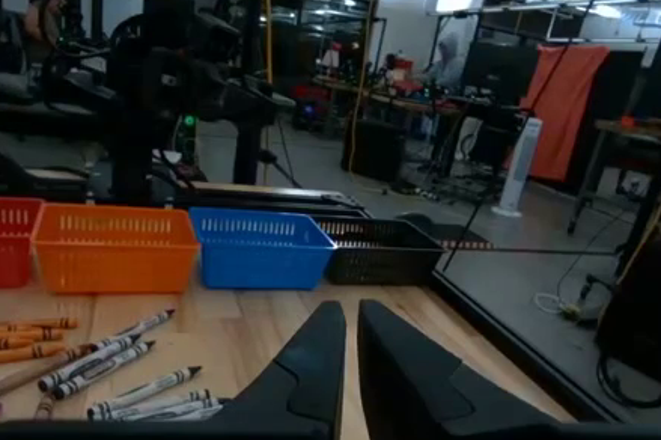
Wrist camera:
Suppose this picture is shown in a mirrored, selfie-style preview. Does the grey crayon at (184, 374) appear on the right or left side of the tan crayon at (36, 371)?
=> left
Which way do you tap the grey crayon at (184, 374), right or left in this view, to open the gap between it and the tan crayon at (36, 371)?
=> right
